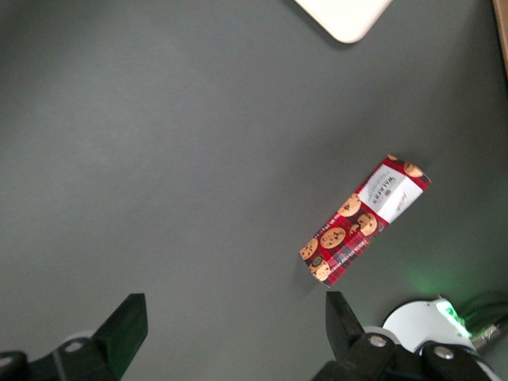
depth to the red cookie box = 48 centimeters
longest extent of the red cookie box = 23 centimeters
